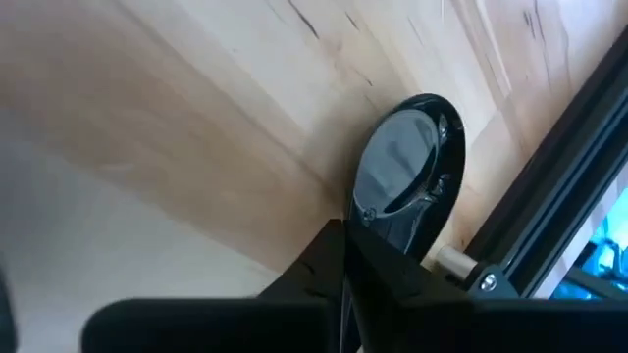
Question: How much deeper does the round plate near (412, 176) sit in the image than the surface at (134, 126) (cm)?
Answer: 4.1

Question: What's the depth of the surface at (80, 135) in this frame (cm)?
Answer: 7.5

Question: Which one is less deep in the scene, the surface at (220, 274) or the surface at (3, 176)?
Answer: surface at (3, 176)

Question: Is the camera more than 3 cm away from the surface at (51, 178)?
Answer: Yes.

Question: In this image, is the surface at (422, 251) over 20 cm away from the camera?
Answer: No.

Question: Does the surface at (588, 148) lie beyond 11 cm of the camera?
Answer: Yes.

